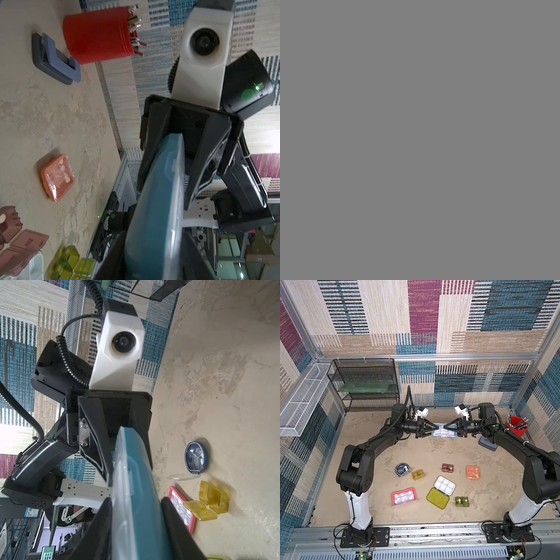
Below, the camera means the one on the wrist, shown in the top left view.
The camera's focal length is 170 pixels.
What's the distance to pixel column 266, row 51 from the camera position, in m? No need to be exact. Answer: 0.50
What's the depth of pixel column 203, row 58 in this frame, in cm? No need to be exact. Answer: 14
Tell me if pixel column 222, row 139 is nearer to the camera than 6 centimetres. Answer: Nope
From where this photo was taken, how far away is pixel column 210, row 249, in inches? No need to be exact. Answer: 32
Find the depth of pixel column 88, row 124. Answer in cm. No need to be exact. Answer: 51
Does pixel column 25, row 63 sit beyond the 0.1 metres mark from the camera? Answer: Yep
